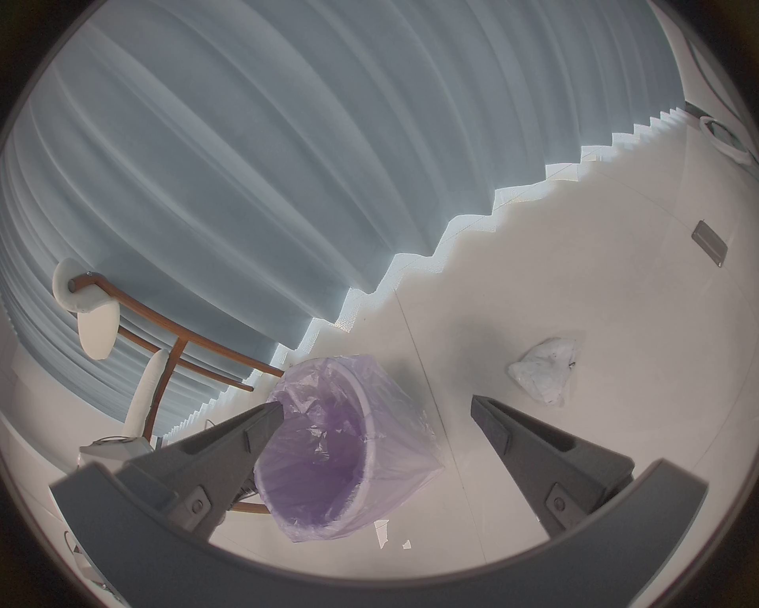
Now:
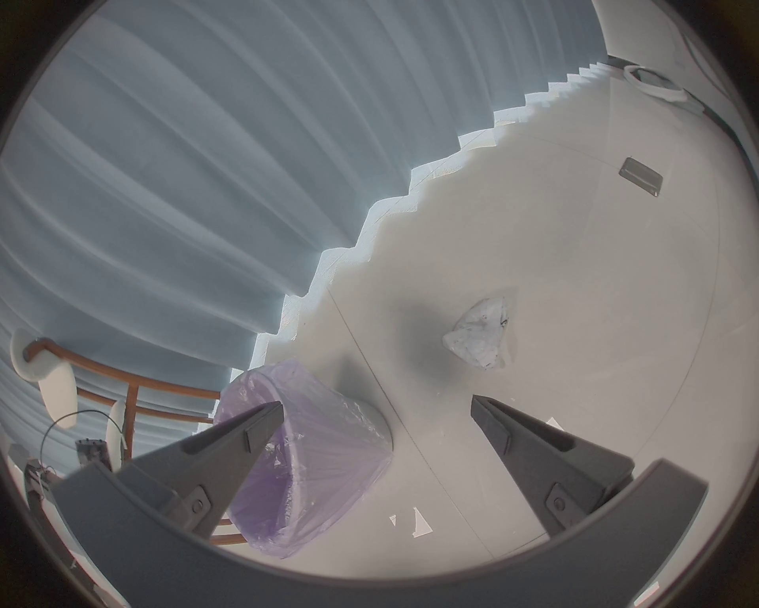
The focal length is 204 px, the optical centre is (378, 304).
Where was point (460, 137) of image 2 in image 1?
[547, 166]
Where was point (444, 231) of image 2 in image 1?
[523, 260]
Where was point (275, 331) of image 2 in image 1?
[333, 320]
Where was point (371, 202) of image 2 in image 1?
[451, 215]
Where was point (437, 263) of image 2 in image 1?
[513, 291]
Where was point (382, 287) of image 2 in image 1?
[452, 302]
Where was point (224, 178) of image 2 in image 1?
[318, 164]
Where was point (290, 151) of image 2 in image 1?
[390, 151]
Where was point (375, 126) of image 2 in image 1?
[474, 142]
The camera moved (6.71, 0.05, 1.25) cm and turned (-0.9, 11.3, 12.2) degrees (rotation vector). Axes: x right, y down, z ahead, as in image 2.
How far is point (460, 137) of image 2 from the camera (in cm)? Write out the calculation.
In image 1: (547, 166)
Lens distortion: too large to triangulate
Depth ≈ 49.0 cm
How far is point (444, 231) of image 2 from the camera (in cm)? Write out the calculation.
In image 1: (523, 260)
Lens distortion: too large to triangulate
Depth ≈ 44.6 cm
